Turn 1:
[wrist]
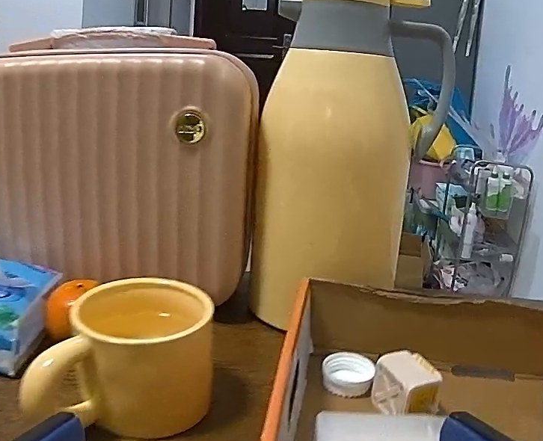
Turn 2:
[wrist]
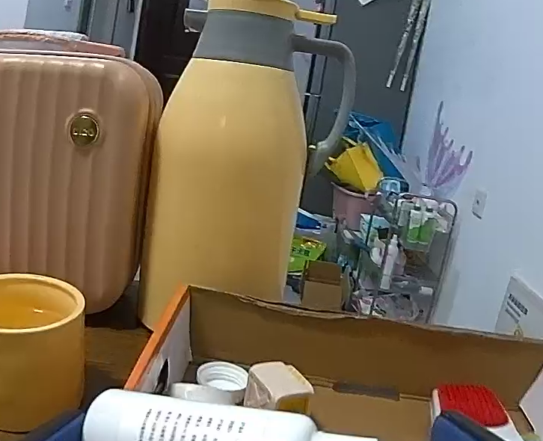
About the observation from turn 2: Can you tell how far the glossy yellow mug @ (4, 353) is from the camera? 0.300 m.
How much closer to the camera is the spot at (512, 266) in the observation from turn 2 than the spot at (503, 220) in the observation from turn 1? 0.448 m.
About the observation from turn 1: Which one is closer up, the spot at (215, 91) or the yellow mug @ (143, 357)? The yellow mug @ (143, 357).
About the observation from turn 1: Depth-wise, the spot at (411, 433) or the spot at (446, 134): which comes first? The spot at (411, 433).
